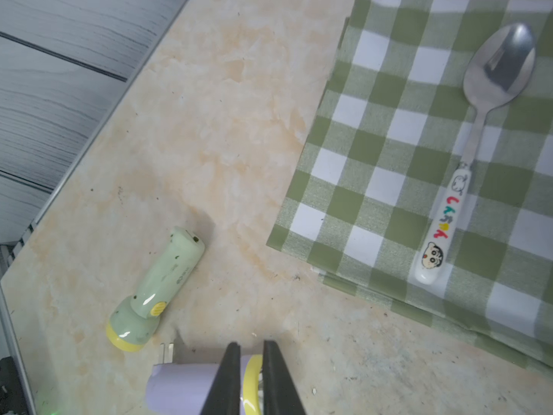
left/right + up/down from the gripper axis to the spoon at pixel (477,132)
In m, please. Right by 0.16 metres / up by 0.05 metres.
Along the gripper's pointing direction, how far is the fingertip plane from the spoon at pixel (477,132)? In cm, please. Approximately 12 centimetres.
